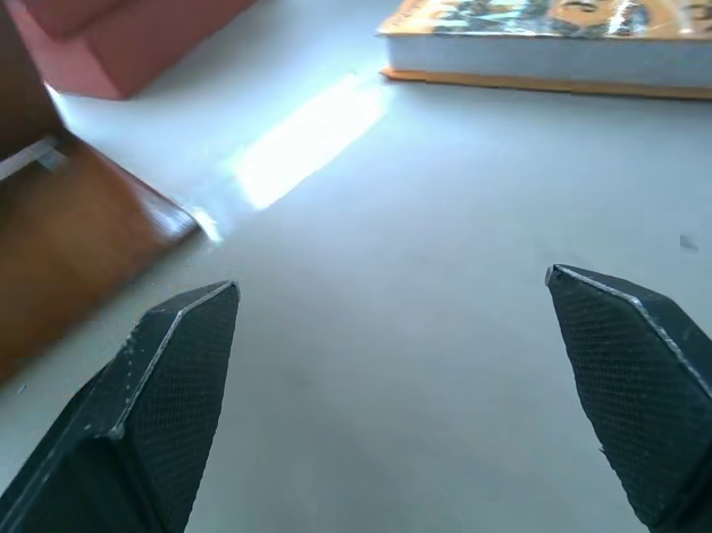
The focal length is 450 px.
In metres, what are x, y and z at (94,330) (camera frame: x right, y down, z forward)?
(-0.122, 0.030, 0.206)

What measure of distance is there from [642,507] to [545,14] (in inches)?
10.16

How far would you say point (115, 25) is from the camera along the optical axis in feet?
1.118

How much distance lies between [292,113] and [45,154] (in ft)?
0.580

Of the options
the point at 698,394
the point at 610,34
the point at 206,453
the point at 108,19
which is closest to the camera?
the point at 698,394

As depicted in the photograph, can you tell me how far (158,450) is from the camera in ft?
0.205

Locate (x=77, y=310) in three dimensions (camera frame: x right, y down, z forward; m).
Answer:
(-0.129, 0.020, 0.205)

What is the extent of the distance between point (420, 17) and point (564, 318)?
0.252 meters

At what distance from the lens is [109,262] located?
0.734 feet

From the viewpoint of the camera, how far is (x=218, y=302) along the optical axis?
0.296 feet

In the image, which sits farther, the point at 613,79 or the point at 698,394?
the point at 613,79

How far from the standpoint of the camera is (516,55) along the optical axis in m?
0.243

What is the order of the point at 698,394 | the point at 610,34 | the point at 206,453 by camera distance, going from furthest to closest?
the point at 610,34
the point at 206,453
the point at 698,394

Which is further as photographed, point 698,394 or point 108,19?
point 108,19

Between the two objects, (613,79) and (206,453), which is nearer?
(206,453)

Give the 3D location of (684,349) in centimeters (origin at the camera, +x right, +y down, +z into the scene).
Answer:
(4.6, 1.2, 6.2)

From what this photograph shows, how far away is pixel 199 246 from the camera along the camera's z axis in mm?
232

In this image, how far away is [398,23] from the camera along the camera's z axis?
0.283 metres

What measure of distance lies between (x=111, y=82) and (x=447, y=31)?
27.6cm

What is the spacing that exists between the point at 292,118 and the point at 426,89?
0.090 meters

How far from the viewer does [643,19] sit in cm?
21.7

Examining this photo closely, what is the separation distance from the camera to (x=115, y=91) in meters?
0.372

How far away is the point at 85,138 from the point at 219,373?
0.339m
